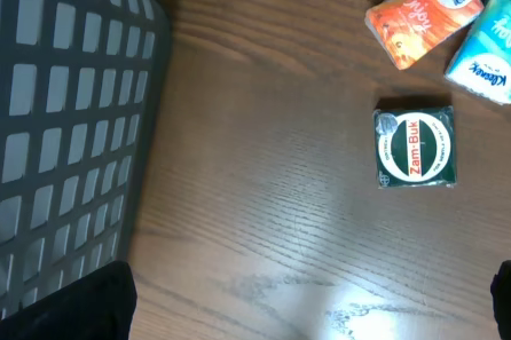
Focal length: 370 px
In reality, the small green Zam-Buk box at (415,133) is 6.0 cm wide.
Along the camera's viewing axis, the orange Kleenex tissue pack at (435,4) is 27.0 cm out.
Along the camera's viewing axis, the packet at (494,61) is 27.0 cm out.
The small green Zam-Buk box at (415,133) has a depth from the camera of 29.2 cm.
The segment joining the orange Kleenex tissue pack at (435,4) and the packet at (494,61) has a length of 6.0 cm.
